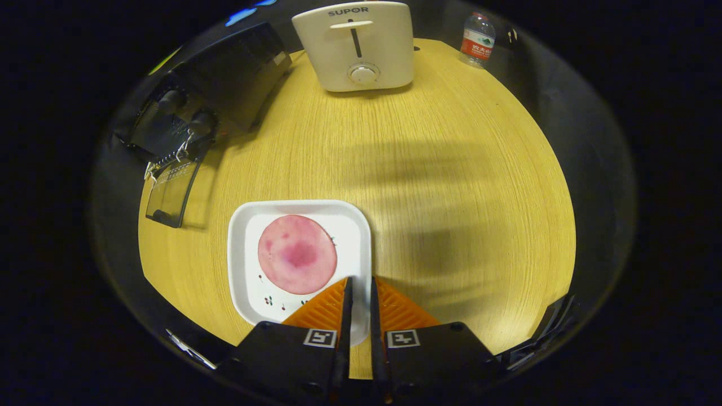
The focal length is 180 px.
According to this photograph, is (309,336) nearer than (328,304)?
Yes

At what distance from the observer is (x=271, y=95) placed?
24.0 cm

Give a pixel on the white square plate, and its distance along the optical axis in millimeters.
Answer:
[243, 265], 151 millimeters

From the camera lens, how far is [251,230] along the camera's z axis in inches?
6.37

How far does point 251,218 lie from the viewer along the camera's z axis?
165 millimetres

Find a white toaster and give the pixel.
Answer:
(356,45)

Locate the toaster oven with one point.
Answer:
[225, 79]

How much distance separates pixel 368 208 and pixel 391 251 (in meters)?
0.046

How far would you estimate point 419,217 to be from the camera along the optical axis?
147 mm

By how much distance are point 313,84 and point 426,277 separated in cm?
34.8

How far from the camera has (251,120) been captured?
19.7 cm

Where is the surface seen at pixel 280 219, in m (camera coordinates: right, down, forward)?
(-0.083, 0.014, 0.160)

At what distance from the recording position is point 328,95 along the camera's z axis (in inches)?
8.37

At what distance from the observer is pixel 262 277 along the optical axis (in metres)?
0.147

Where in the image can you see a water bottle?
(477, 39)

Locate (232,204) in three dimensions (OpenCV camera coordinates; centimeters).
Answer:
(-16.8, -0.2, 18.3)

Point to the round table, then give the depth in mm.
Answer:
[451,186], 152 mm

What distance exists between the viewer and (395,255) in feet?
0.459

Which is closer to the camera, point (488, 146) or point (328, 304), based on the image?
point (328, 304)

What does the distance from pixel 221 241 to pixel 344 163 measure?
0.621 feet

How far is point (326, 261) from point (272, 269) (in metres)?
0.058

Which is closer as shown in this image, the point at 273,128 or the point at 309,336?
the point at 309,336
